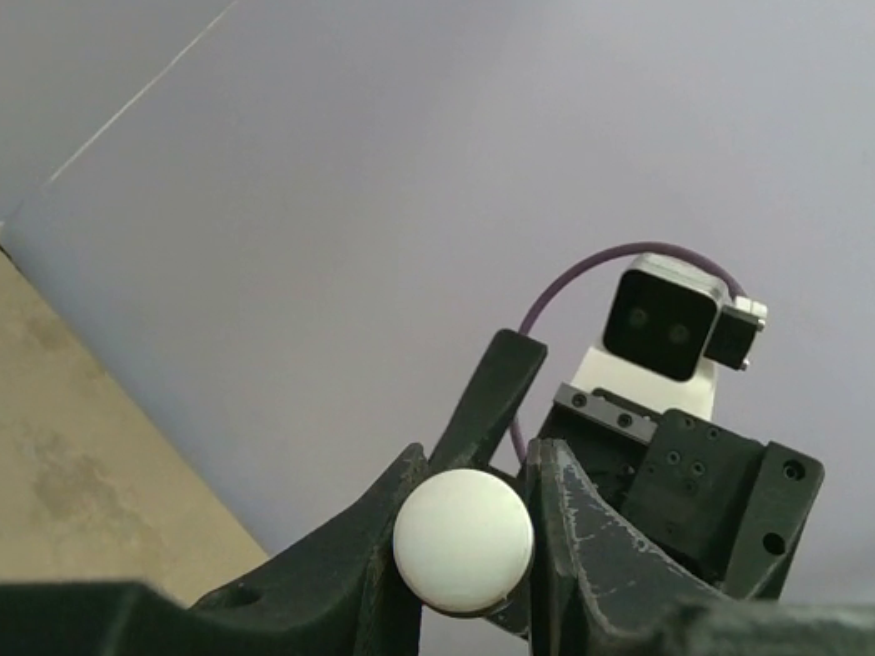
open gripper how much for the small white cap at pixel column 462, row 543 (meters)? Answer in a sentence.
The real-world width of the small white cap at pixel column 462, row 543 is close to 0.019 meters.

How far does the camera sit from the small white cap at pixel column 462, row 543 (meters)? Answer in a sentence.
In this image, the depth of the small white cap at pixel column 462, row 543 is roughly 0.094 meters.

